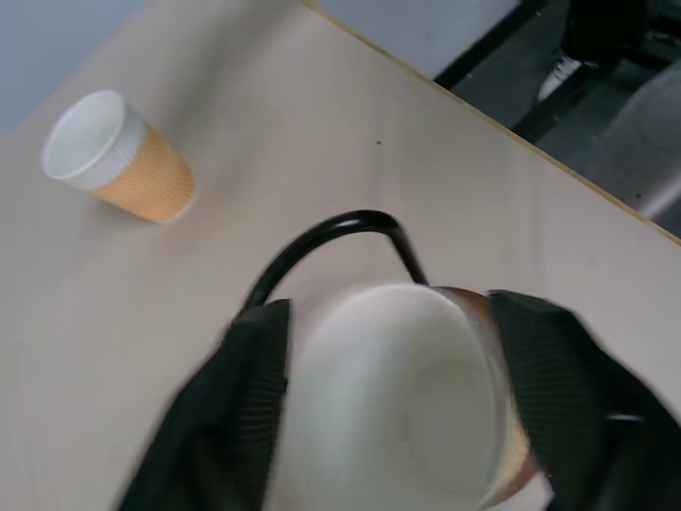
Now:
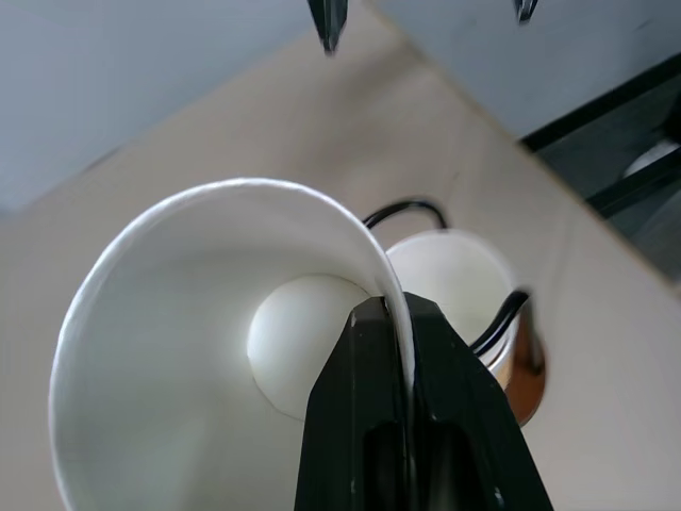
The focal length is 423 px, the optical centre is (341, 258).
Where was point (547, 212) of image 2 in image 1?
[497, 163]
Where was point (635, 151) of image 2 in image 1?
[541, 75]
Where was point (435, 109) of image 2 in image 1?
[333, 65]
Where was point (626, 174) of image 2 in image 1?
[539, 98]
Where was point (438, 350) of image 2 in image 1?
on the gripper
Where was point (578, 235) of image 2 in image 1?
[541, 183]
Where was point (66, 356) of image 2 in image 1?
moved
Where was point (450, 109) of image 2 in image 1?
[351, 61]
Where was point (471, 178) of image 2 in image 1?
[397, 141]
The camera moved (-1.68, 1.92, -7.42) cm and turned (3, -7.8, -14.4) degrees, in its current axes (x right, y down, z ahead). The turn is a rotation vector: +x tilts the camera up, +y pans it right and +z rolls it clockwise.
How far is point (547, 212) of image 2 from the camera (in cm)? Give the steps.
Match in image 1: (497, 163)
Lens distortion: small
Corrected for the turn = (497, 163) rotated by (-3, 7.8, 14.4) degrees = (582, 232)
Shift in x = 582 - 547 = 35 px
Pixels from centre = 582 - 341 = 241 px
Depth = (focal length * move right - pixels from centre * move ahead) / shift = (423 * (-1.68) - 241 * (-7.42)) / 35 = (-710.64 - (-1788.22)) / 35 = 1077.58 / 35 = 30.8 cm
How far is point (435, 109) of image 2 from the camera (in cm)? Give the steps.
Match in image 1: (333, 65)
Lens distortion: small
Corrected for the turn = (333, 65) rotated by (-3, 7.8, 14.4) degrees = (435, 100)
Shift in y = 100 - 109 = -9 px, too small to triangulate
Depth by eye ~ 39.6 cm
